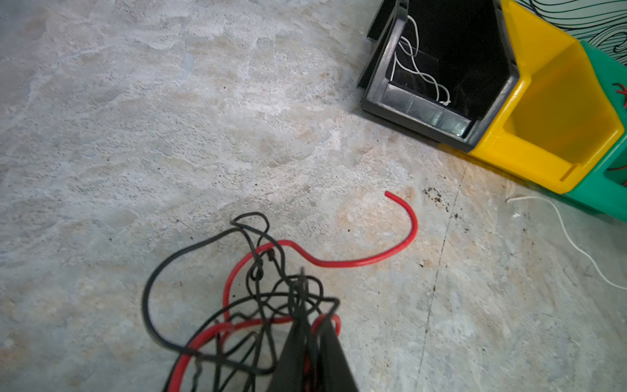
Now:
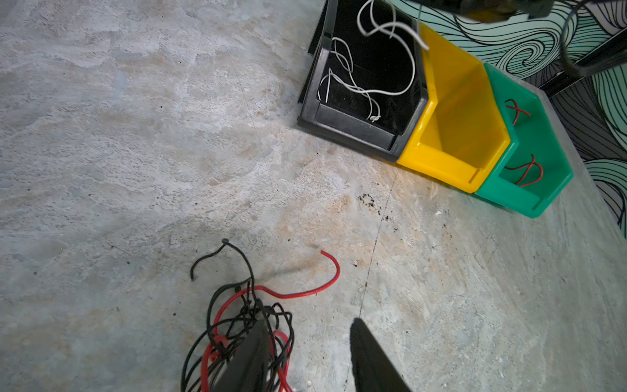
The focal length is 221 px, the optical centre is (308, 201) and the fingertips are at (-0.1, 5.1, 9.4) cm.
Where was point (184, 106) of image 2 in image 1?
[246, 88]
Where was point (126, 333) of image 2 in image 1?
[188, 309]
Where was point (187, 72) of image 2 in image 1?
[248, 55]
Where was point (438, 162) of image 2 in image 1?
[522, 155]
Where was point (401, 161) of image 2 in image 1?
[476, 151]
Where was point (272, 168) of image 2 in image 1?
[331, 153]
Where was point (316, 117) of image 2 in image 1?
[382, 98]
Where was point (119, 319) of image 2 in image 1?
[181, 294]
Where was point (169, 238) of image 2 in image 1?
[230, 217]
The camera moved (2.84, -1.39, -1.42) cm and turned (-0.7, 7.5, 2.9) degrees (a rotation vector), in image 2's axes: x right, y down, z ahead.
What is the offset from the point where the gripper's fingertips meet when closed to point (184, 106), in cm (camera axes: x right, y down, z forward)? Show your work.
Same point in image 1: (246, 88)
Lens distortion: small
Corrected for the turn = (246, 88) rotated by (0.7, -7.5, -2.9) degrees = (207, 83)
Shift in x = 207 − 184 = 23 px
Pixels from centre = 207 − 308 = -101 px
Depth = (focal length × move right − pixels from centre × move ahead) / shift = (221 × 2.84 − (-101) × (-1.42)) / 23 = (627.64 − 143.42) / 23 = 484.22 / 23 = 21.1 cm
Right of the camera ≈ -11.9 cm
Down from the camera ≈ -8.5 cm
Offset = (right, down, depth) − fingertips = (-11.9, -8.5, 21.1) − (-0.1, 5.1, 9.4) = (-11.8, -13.6, 11.7) cm
Would closing now pinch that exact spot? no
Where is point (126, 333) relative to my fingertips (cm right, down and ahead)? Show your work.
Same point in image 1: (188, 309)
Lens distortion: small
Corrected for the turn = (188, 309) rotated by (0.7, -7.5, -2.9) degrees = (155, 322)
Shift in x = 155 − 126 = 29 px
Pixels from centre = 155 − 308 = -153 px
Depth = (focal length × move right − pixels from centre × move ahead) / shift = (221 × 2.84 − (-153) × (-1.42)) / 29 = (627.64 − 217.26) / 29 = 410.38 / 29 = 14.2 cm
Right of the camera ≈ -11.8 cm
Down from the camera ≈ 7.9 cm
Offset = (right, down, depth) − fingertips = (-11.8, 7.9, 14.2) − (-0.1, 5.1, 9.4) = (-11.7, 2.8, 4.8) cm
Would closing now pinch that exact spot? no
